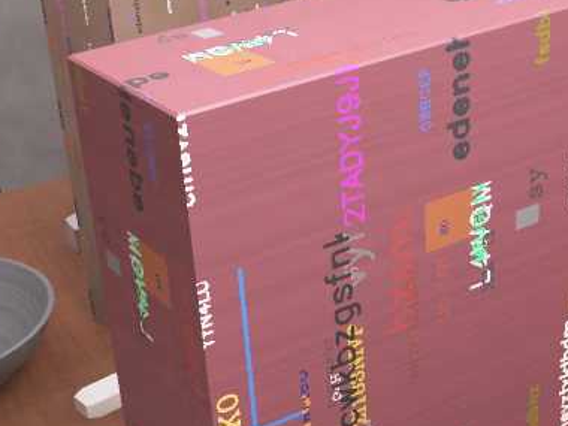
Tell which is farther away: the plug @ (99, 398) or the box @ (387, 272).
=> The plug.
Tell which is farther away: pixel (253, 187) or pixel (550, 317).
=> Pixel (550, 317).
Let me check the distance from the plug @ (99, 398) to the box @ (387, 272). Measure in meters.
=> 0.286 meters.
Tell me if pixel (440, 23) is nearer to the camera than 0.6 meters. Reply YES or NO.
=> YES.
